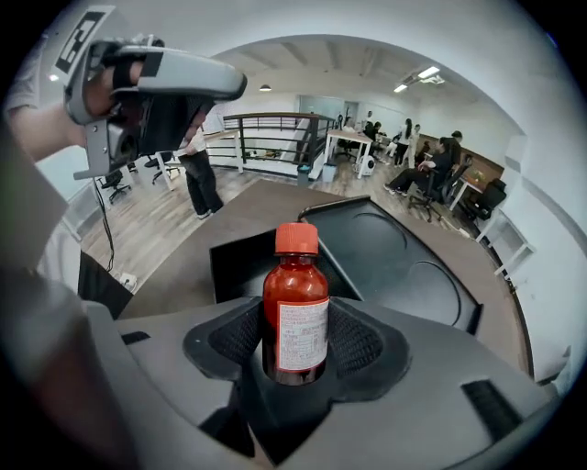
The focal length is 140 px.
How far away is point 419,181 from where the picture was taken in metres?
1.843

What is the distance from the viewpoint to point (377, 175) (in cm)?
297.2

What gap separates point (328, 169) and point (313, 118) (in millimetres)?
873

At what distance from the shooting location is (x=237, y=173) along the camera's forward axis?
2576 mm

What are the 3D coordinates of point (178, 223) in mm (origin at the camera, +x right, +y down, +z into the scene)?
(-1497, -98, 1487)

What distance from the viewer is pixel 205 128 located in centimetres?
168.4

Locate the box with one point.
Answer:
[394, 262]

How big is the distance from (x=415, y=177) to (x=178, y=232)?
11.941 ft

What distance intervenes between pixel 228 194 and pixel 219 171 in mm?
1190

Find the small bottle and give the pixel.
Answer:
(295,307)

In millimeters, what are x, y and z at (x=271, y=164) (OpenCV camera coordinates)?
(-459, -1329, 2619)

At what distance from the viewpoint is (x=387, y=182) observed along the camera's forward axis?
8.989 feet

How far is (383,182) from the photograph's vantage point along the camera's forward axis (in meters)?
2.710

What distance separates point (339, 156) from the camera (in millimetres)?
3873

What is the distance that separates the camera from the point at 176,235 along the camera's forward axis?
134.9 cm
